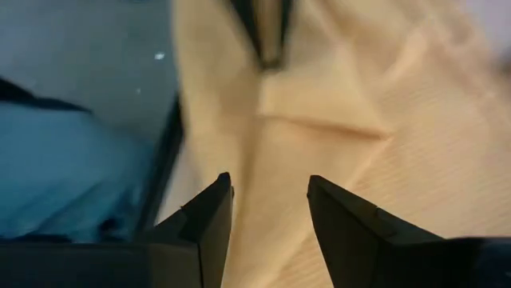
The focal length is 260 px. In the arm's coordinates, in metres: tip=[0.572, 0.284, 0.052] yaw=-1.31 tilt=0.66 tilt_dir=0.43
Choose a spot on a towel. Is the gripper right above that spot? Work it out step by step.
Towel: pixel (335, 95)
Going straight down, the gripper lands at: (283, 202)
Offset right in the image ≈ 0.043 m
Offset up in the image ≈ 0.082 m
Image right, in the arm's axes = (cos(yaw), sin(yaw)) = (cos(-1.31), sin(-1.31)) = (0.258, -0.966)
Image up, in the arm's axes = (-sin(yaw), cos(yaw)) = (0.966, 0.258)
Move = offset right × image right + offset up × image up = 0.043 × (0.258, -0.966) + 0.082 × (0.966, 0.258) = (0.090, -0.020) m
Target = tip + move = (0.572, 0.284) + (0.090, -0.020) = (0.662, 0.264) m
Distance to move = √(0.090² + (-0.020)²) = 0.092 m
Lined up (within 0.02 m)? 0.092 ≥ 0.02, so no
